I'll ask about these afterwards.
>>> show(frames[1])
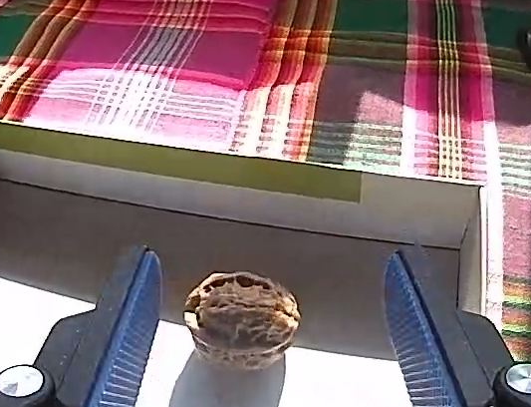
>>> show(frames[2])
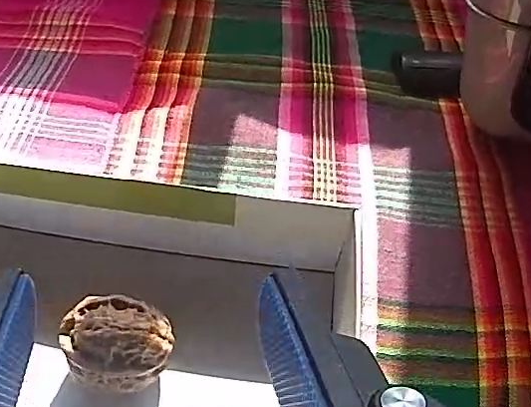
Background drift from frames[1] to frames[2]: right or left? left
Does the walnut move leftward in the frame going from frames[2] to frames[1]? no
